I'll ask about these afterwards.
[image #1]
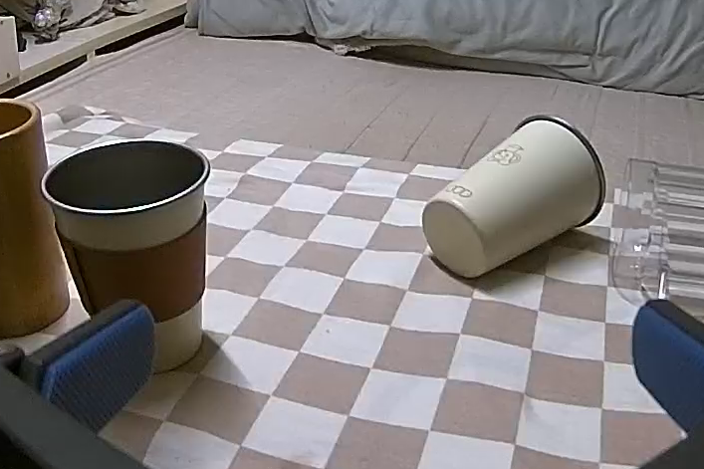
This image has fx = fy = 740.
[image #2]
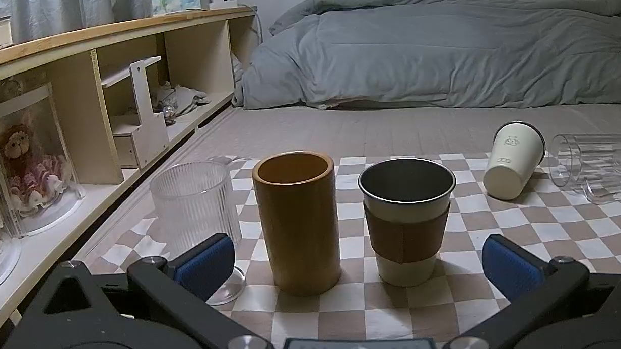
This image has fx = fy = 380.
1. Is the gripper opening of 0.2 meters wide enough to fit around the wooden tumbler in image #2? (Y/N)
Y
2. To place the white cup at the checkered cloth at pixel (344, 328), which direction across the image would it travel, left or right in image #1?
left
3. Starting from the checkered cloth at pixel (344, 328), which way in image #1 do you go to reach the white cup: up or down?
up
